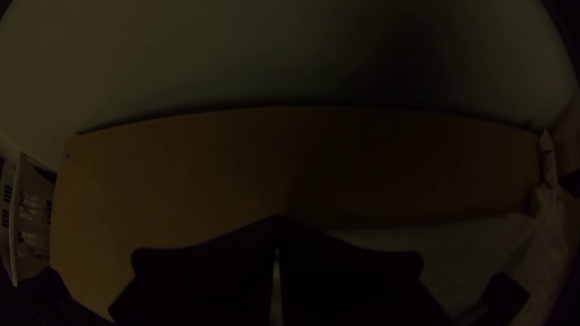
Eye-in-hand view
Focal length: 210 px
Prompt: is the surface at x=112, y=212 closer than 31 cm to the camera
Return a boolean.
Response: true

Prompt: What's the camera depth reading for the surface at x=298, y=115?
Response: 15.7 cm

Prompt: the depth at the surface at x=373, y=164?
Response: 13.0 cm

